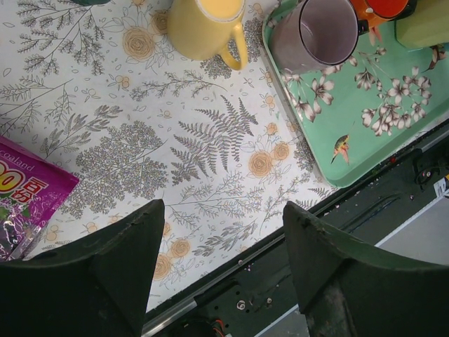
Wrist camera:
toward the green tray seen at (359, 108), the camera-relative depth direction for the pale yellow-green ceramic mug seen at (203, 26): farther
from the camera's view, the pale yellow-green ceramic mug seen at (203, 26) is, relative to the orange mug seen at (377, 12), on the left.
Taking the green tray seen at (359, 108) as reference, the pale yellow-green ceramic mug seen at (203, 26) appears on the left side in the photo.
The vertical direction in the picture that takes the green tray seen at (359, 108) to the orange mug seen at (377, 12) is up.
